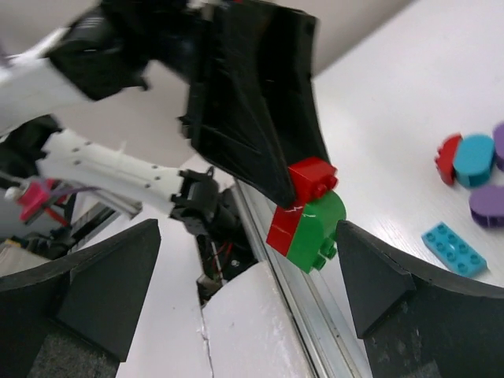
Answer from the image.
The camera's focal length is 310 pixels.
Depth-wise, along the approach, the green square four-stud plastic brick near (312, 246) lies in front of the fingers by 1.4 cm.
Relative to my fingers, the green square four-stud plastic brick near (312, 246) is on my right.
